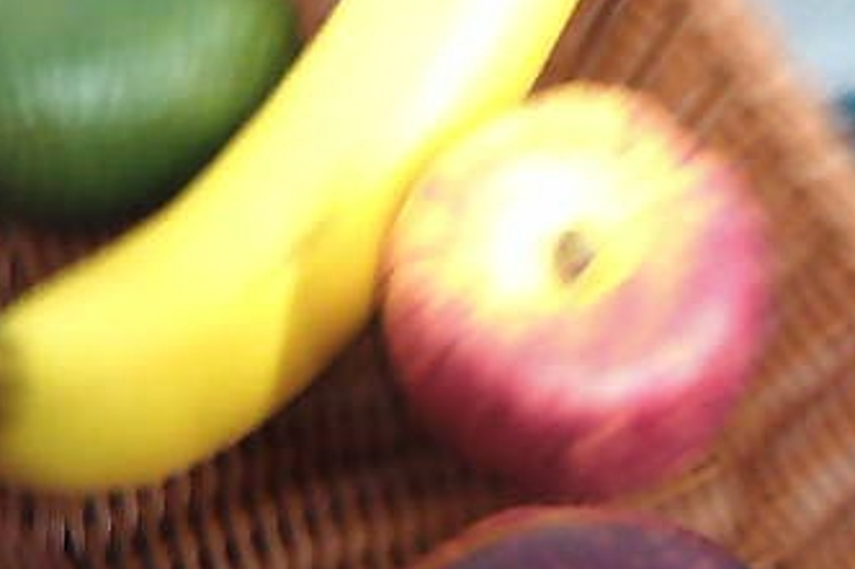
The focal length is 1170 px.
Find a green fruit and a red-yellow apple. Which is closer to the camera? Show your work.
Green fruit: at (75, 70), depth ≈ 21.7 cm
Red-yellow apple: at (578, 256), depth ≈ 19.4 cm
Comparison: 19.4 < 21.7
Closer: red-yellow apple
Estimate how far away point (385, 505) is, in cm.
23.6
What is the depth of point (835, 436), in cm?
22.5
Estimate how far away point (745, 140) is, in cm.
23.5
